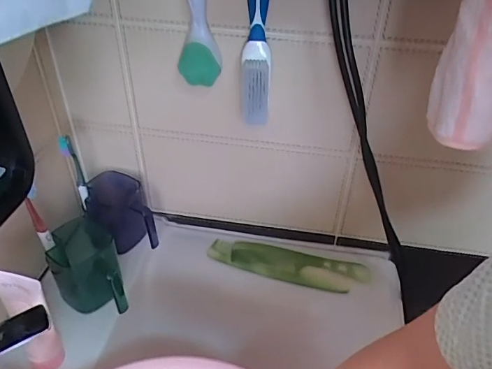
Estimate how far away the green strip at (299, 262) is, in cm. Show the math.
Edge pixels: (208, 249), (367, 282)
Physical size ~ 24.6 cm
Size in the image = sqrt((367 - 208)**2 + (282 - 249)**2) = 162 px
Focal length ~ 430 px
Distance = focal length * physical size / size in the image = 430 * 24.6 / 162 = 65.3 cm
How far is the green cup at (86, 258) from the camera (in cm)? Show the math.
Edge pixels: (72, 219), (94, 312)
Physical size ~ 12.2 cm
Size in the image = sqrt((94 - 72)**2 + (312 - 219)**2) = 96 px
Distance = focal length * physical size / size in the image = 430 * 12.2 / 96 = 54.6 cm
